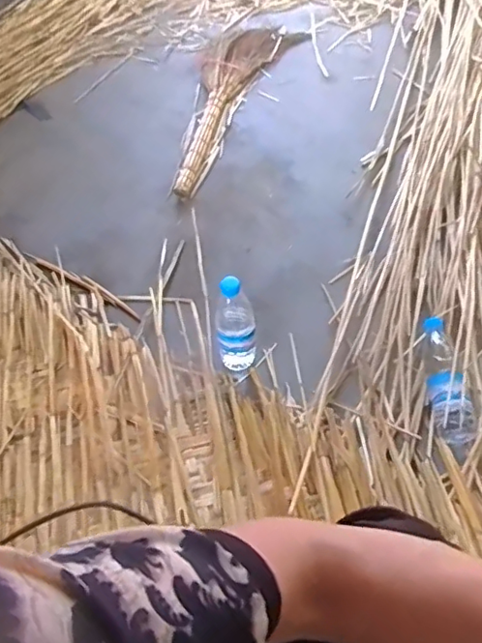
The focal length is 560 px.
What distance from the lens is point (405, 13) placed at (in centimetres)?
177.9

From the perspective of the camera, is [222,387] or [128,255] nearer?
[222,387]

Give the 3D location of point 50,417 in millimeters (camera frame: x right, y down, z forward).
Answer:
(-337, 170, 982)

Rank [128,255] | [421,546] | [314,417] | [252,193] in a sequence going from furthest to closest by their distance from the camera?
1. [252,193]
2. [128,255]
3. [314,417]
4. [421,546]

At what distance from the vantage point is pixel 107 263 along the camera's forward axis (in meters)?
1.25

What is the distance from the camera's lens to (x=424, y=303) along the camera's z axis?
1081mm

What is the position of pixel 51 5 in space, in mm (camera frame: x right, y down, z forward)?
(-659, -1101, 1941)

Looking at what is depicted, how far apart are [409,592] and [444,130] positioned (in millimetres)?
1299

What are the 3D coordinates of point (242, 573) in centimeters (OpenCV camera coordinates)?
(0.1, 12.0, 26.5)

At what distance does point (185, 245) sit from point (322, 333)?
1.245ft

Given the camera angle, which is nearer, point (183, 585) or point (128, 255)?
point (183, 585)

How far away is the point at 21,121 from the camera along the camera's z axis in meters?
1.55

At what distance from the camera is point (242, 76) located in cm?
164.0

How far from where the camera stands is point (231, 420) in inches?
37.65

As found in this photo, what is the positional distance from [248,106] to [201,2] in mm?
654

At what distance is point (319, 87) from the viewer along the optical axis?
1.64 metres

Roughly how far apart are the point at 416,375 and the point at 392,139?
72.8 centimetres

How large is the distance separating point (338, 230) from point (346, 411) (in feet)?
1.56

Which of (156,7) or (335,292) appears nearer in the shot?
(335,292)

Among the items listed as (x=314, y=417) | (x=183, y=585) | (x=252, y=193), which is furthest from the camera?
(x=252, y=193)

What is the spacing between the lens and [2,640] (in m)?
0.16

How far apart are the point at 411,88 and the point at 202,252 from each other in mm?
844

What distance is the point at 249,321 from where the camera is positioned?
95.3 centimetres
